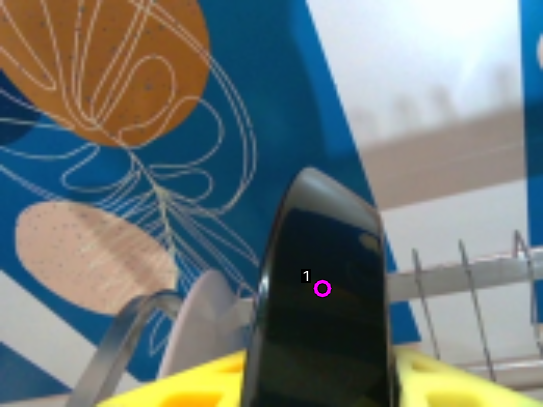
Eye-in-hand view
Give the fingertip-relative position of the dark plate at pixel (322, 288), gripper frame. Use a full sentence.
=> The dark plate at pixel (322, 288) is 0 mm to the left, 26 mm up and 4 mm back.
